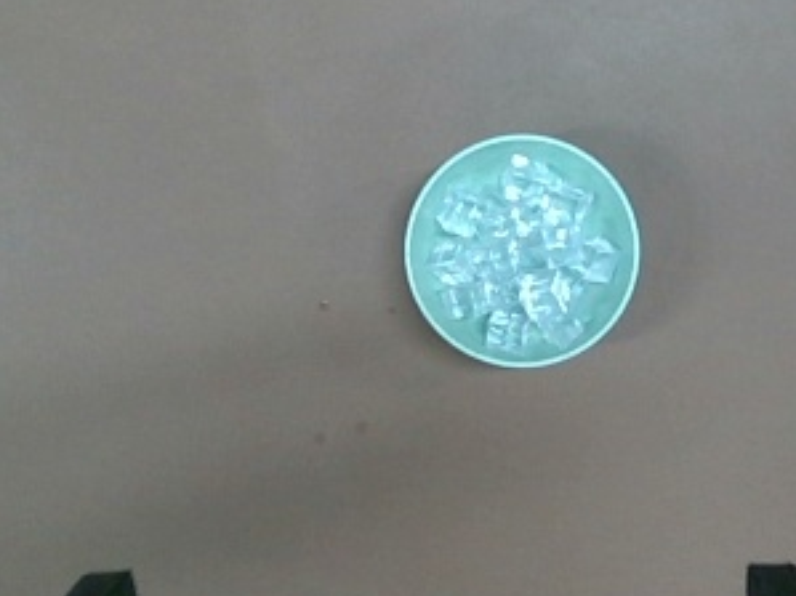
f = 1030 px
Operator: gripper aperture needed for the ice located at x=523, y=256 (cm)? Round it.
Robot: 10
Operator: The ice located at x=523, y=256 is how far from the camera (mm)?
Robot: 609
